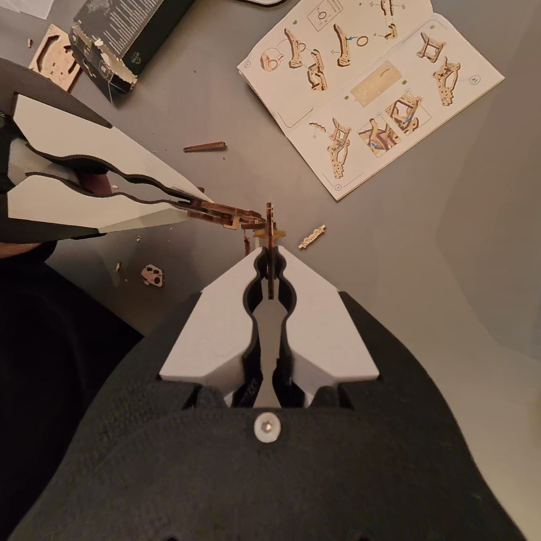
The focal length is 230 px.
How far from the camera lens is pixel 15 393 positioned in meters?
0.17

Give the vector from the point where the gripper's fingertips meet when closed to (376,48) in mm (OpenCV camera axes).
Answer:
(98, -192, 59)

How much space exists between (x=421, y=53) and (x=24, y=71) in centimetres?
29.2

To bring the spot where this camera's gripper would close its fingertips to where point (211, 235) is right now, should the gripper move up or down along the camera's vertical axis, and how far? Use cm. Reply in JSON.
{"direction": "up", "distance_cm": 2.4}

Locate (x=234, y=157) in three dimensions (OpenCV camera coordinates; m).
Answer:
(-0.040, -0.125, 0.250)

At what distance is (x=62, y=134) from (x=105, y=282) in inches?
8.16

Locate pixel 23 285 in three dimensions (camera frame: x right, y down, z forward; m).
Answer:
(-0.252, 0.016, 0.232)

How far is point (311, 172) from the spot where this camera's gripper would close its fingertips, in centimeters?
12.0

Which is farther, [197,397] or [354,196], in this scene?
[354,196]

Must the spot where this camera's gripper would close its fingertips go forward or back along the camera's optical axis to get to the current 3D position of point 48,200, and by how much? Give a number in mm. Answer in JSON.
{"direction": "back", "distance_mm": 27}

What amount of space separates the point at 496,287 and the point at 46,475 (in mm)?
367

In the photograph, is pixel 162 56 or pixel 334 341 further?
pixel 162 56

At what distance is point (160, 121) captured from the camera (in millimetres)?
275

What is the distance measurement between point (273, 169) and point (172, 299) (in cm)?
18.2

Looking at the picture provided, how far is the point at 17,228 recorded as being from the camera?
0.405 ft

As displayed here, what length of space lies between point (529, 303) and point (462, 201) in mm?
96

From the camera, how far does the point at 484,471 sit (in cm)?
18.4

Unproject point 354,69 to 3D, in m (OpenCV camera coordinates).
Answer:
(0.080, -0.192, 0.216)

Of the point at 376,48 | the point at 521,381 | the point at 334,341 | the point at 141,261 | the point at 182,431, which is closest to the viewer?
the point at 182,431

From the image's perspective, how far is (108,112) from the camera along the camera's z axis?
0.29 m

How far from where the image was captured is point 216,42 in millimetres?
260

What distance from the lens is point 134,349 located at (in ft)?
0.23

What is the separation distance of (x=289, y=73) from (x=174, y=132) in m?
0.14

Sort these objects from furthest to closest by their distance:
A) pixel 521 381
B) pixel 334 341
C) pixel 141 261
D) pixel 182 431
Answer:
1. pixel 141 261
2. pixel 521 381
3. pixel 334 341
4. pixel 182 431

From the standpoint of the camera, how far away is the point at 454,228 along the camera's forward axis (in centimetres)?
19.6

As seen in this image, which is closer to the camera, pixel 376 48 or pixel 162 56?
pixel 376 48

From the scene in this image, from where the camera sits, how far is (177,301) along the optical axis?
0.26m
